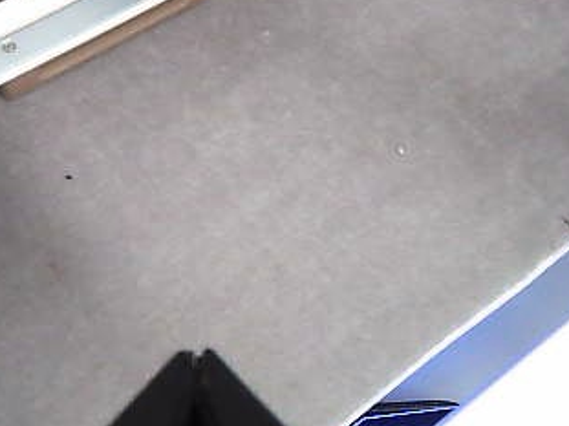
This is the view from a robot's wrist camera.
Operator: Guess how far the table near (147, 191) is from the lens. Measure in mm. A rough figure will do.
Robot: approx. 434 mm
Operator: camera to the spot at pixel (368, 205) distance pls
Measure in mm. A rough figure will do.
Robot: approx. 455 mm
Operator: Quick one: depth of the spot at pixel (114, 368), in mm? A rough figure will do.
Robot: approx. 397 mm
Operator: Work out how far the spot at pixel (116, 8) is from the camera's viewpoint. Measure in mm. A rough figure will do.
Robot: approx. 418 mm
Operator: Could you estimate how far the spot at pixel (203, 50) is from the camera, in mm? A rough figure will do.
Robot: approx. 472 mm
